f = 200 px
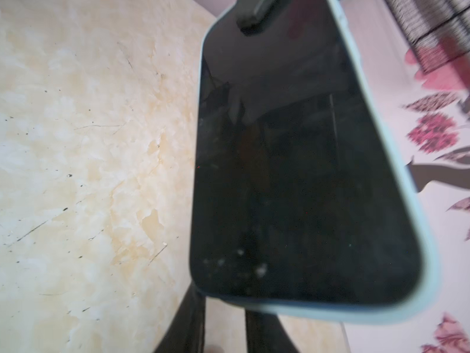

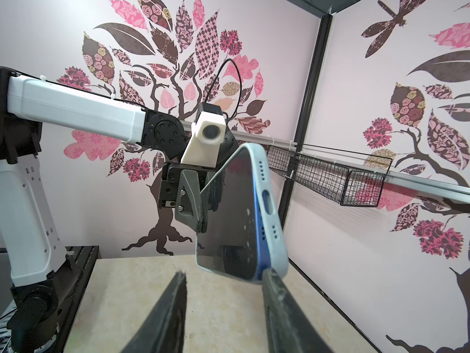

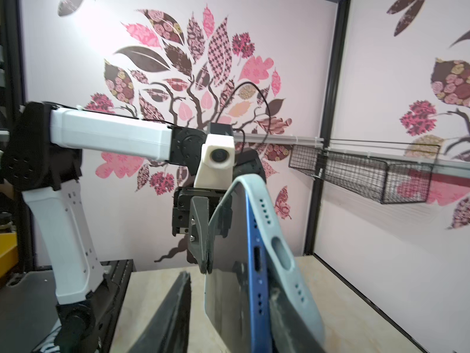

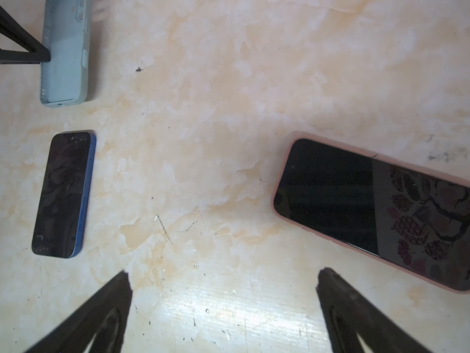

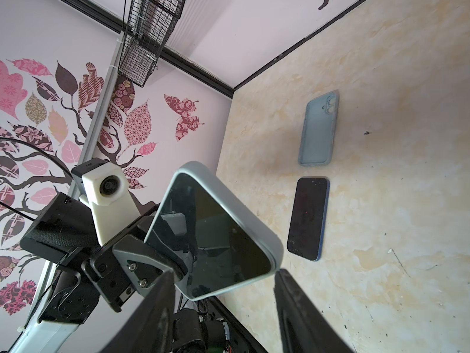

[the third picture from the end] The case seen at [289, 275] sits three centimetres from the gripper's fingertips.
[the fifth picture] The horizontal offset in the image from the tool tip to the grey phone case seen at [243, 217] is one centimetre to the right.
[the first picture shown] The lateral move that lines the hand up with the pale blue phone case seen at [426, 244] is four centimetres to the right.
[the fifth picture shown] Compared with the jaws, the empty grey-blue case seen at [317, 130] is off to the right.
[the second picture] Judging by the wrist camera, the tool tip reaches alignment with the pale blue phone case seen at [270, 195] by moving up.
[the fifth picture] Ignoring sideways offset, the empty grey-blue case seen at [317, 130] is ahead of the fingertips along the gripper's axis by thirty-six centimetres.
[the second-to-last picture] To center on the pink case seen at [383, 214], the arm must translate right.
